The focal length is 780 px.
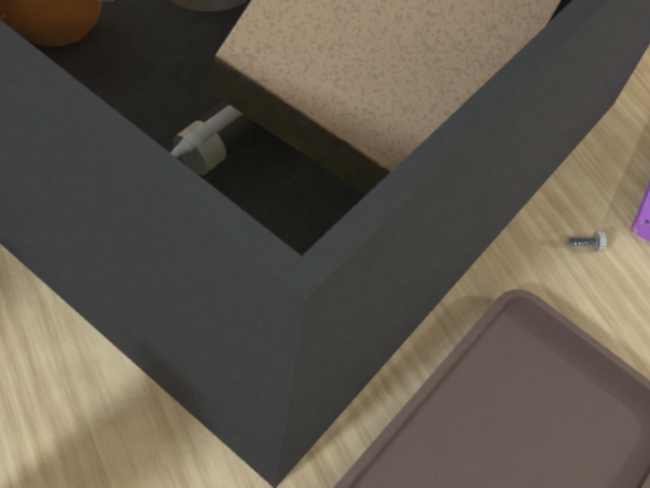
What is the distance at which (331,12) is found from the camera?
37.9 cm

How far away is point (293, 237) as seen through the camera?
51.1cm

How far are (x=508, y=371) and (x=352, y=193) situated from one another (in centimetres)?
15.8

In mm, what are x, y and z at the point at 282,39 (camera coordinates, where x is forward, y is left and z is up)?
(373, 20, 98)

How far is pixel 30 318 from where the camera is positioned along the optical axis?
0.467 metres

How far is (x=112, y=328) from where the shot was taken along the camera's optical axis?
0.438 meters

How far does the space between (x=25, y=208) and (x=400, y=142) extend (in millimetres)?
190

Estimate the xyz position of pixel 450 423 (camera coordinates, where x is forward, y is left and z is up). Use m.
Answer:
(0.453, -0.073, -0.105)

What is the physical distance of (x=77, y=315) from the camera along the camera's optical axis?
470 millimetres

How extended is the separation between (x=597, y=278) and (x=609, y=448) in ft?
0.393

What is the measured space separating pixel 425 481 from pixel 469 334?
9.2 centimetres

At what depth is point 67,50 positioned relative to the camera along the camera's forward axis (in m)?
0.578

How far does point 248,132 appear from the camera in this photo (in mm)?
511

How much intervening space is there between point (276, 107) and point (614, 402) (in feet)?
0.894

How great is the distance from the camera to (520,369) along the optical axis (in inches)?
18.72

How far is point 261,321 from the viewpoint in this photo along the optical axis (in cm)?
27.8

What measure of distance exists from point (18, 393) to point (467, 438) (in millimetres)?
255

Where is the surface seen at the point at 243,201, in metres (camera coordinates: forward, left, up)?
(0.522, 0.054, 0.028)
